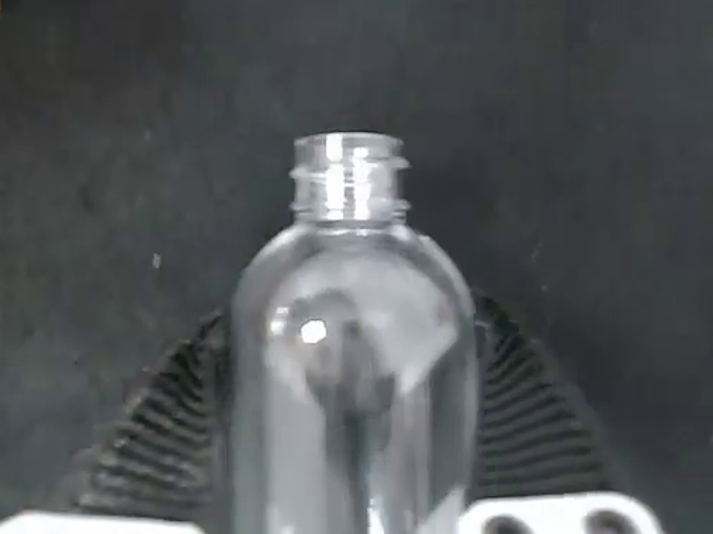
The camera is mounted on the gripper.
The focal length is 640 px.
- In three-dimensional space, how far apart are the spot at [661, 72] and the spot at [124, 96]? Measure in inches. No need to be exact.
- ~4in
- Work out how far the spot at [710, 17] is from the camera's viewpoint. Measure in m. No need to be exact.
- It's about 0.13m away.
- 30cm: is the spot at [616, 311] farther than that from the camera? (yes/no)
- no
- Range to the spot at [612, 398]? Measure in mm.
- About 142mm from the camera.
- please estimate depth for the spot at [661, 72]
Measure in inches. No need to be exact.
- The depth is 5in.
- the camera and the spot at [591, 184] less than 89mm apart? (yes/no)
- no
